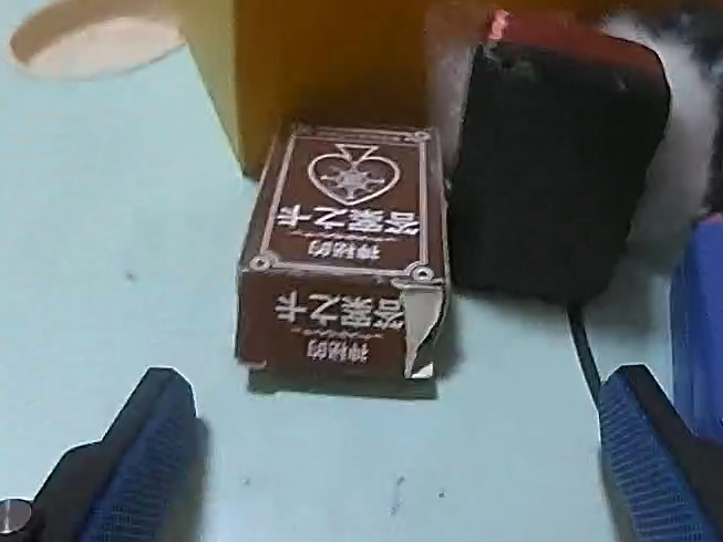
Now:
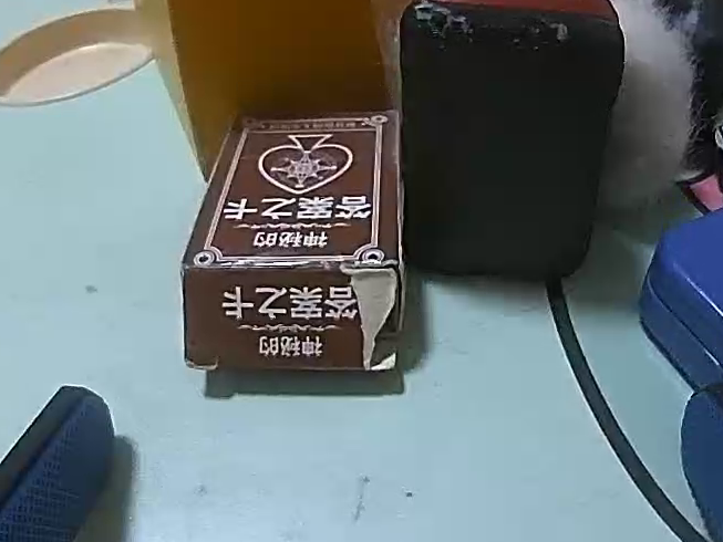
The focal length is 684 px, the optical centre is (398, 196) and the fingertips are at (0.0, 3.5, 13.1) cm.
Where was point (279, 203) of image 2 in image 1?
[331, 213]
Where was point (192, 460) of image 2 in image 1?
[237, 453]
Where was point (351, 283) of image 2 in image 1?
[400, 297]
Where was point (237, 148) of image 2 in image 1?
[286, 153]
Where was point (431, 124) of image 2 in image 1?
[486, 157]
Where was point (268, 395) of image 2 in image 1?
[308, 394]
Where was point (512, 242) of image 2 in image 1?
[544, 269]
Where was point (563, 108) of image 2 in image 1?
[607, 153]
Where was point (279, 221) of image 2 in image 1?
[332, 231]
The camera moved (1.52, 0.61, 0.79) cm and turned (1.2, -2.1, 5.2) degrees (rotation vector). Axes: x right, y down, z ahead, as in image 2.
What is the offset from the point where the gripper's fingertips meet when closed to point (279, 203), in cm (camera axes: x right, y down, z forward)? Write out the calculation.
In image 1: (331, 213)
Lens distortion: small
Without the rotation = (331, 213) rotated by (-1.2, 2.1, -5.2) degrees = (359, 232)
Disparity in x = 359 − 279 = 80 px
Pixels from centre = 359 − 398 = -39 px
Depth = (focal length × move right − pixels from centre × move ahead) ÷ disparity = (684 × 1.52 − (-39) × 0.79) ÷ 80 = (1039.68 − (-30.81)) ÷ 80 = 1070.49 ÷ 80 = 13.4 cm
Right of the camera = (x − centre x) × depth ÷ focal length = (279 − 398) × 13.4 ÷ 684 = -2.3 cm
Down from the camera = (y − centre y) × depth ÷ focal length = (203 − 196) × 13.4 ÷ 684 = 0.1 cm
Offset = (right, down, depth) − fingertips = (-2.3, 0.1, 13.4) − (0.0, 3.5, 13.1) = (-2.3, -3.4, 0.3) cm
Between the fingers? no
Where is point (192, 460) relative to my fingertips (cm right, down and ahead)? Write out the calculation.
In image 1: (237, 453)
Lens distortion: too large to triangulate
Depth ≈ 11.1 cm
Right of the camera ≈ -3.7 cm
Down from the camera ≈ 4.7 cm
Offset = (right, down, depth) − fingertips = (-3.7, 4.7, 11.1) − (0.0, 3.5, 13.1) = (-3.7, 1.2, -2.0) cm
Between the fingers? maybe
